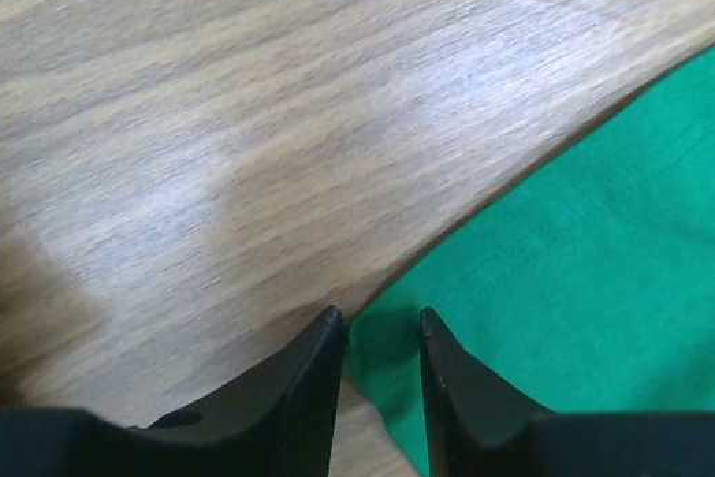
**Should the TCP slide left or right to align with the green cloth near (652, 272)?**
right

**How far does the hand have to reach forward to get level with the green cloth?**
It's 2.2 cm.

